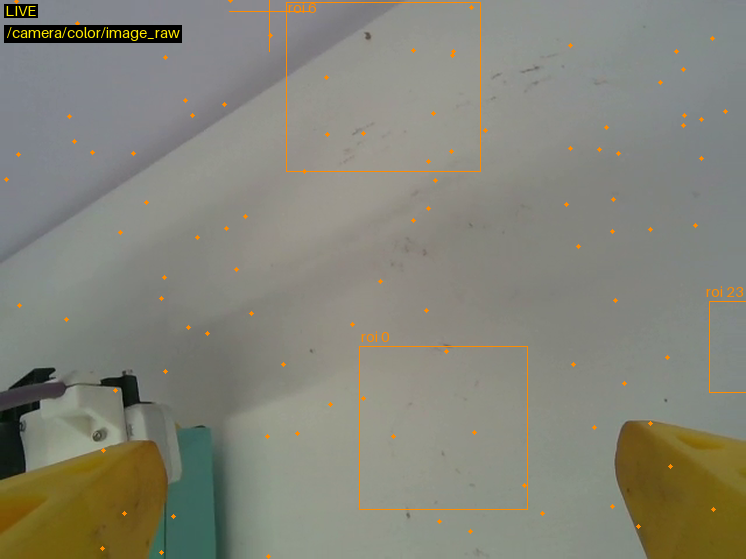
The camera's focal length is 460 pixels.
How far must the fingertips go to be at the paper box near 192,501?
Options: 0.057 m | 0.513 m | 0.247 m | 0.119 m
0.247 m
